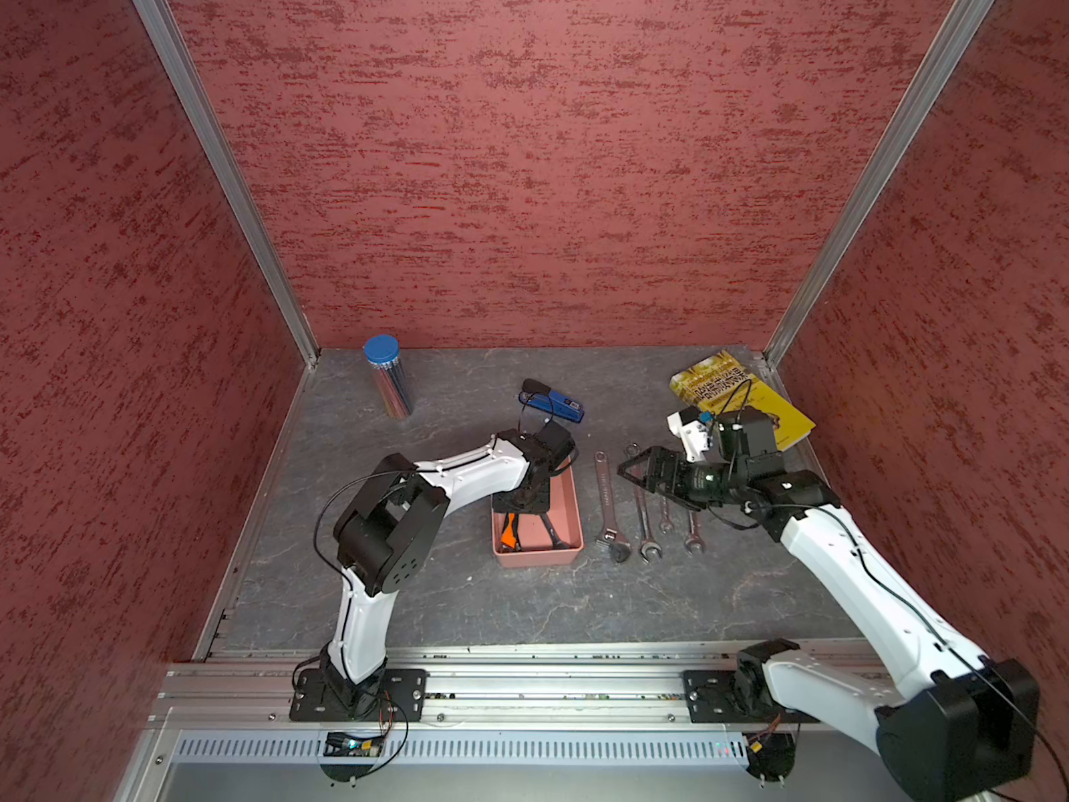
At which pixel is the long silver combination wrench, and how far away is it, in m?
(611, 531), 0.927 m
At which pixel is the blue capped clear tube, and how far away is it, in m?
(381, 351), 0.954 m
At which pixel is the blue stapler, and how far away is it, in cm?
(531, 391), 112.4 cm
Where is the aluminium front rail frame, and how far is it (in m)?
(572, 726), 0.735 m
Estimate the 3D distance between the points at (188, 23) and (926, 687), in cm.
121.7
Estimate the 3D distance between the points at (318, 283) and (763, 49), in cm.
96.1
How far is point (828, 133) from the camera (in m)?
0.860
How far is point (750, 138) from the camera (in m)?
0.865
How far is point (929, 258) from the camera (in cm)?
80.6
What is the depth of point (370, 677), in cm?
64.6
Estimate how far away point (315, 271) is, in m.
1.084
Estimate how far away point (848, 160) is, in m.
0.897
